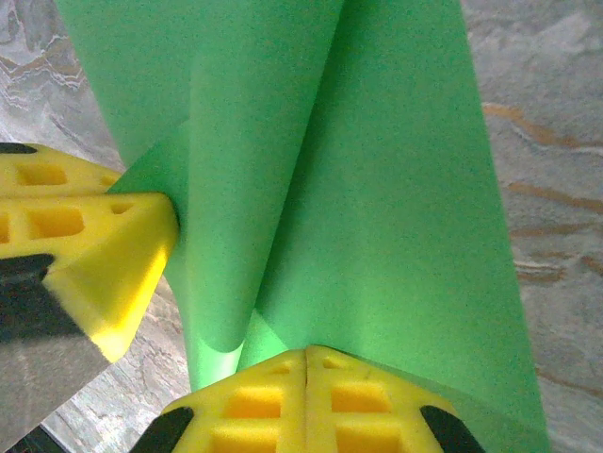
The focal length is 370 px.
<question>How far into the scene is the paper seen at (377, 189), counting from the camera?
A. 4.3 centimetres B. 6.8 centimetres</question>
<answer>B. 6.8 centimetres</answer>
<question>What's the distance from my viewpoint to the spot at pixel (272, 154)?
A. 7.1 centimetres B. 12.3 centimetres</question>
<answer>A. 7.1 centimetres</answer>
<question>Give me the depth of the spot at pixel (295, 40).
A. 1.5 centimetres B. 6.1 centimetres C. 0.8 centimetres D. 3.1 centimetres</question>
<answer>B. 6.1 centimetres</answer>
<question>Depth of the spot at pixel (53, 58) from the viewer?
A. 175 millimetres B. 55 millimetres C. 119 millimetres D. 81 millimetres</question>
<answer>C. 119 millimetres</answer>
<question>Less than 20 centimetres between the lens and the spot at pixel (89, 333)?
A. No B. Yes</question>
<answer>B. Yes</answer>
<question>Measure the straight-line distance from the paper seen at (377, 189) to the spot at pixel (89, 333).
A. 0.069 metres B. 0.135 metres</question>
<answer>A. 0.069 metres</answer>
